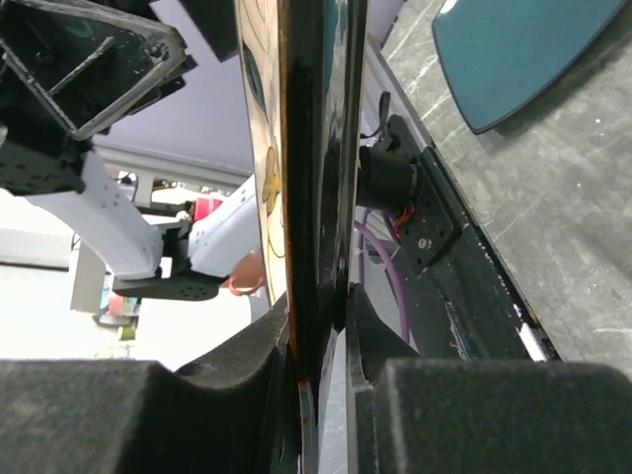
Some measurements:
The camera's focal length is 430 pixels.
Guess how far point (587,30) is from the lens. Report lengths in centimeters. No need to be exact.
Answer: 27
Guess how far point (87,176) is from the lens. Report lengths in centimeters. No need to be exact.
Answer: 40
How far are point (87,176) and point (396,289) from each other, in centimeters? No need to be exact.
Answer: 32
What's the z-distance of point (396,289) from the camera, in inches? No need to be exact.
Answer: 18
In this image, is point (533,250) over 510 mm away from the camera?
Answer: no
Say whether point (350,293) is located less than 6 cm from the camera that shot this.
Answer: no
